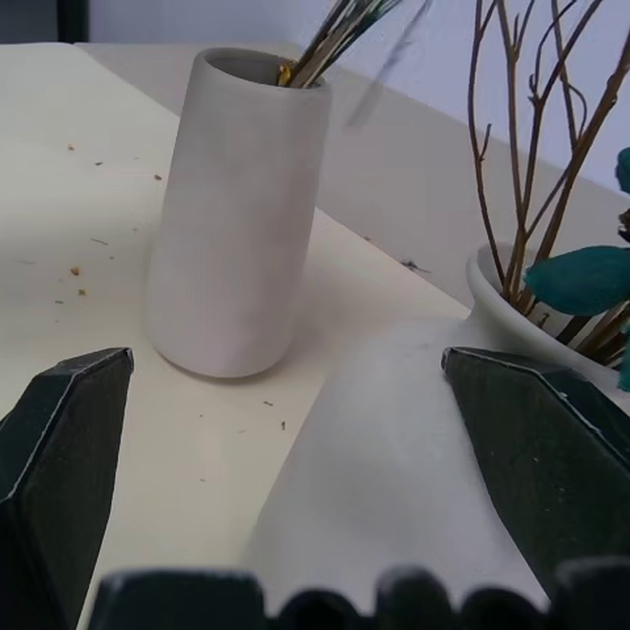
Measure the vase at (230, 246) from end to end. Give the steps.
Physical size ≈ 14.8 cm
Opposite edges: (208, 374), (264, 53)
Size in pixels = √((264 − 208)² + (374 − 53)²) = 326 px
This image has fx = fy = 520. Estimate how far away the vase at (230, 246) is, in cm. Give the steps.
Distance = focal length × physical size ÷ size in pixels = 520 × 14.8 ÷ 326 = 23.6 cm
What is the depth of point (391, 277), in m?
0.380
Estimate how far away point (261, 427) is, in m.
0.247
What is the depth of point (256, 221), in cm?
21.9
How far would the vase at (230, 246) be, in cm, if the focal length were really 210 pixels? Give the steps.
Distance = focal length × physical size ÷ size in pixels = 210 × 14.8 ÷ 326 = 9.5 cm
